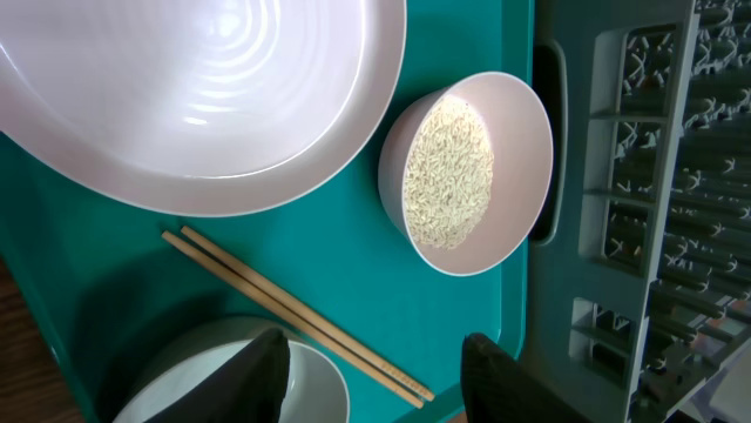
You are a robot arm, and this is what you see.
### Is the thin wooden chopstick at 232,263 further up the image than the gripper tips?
Yes.

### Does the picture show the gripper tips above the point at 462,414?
Yes.

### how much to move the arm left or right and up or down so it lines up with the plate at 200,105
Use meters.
Shift 0.083m left and 0.039m up.

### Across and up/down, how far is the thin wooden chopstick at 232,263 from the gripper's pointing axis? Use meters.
The in-plane displacement from the gripper axis to the thin wooden chopstick at 232,263 amounts to 0.077m left and 0.043m down.

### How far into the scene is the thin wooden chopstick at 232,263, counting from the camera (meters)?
0.205m or so.

